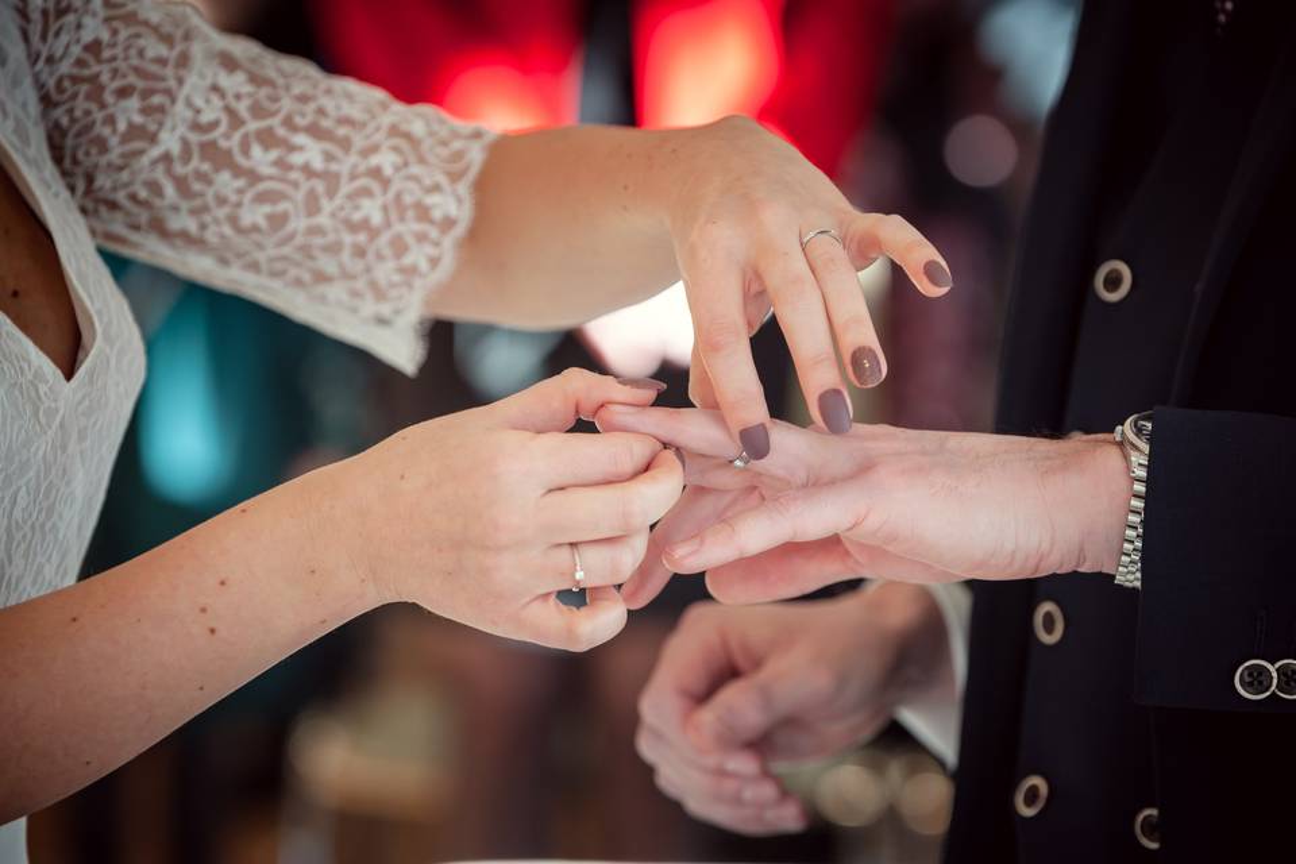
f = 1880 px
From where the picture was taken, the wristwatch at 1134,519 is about 67cm away.
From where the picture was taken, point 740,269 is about 69cm away.
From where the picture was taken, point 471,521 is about 62cm away.
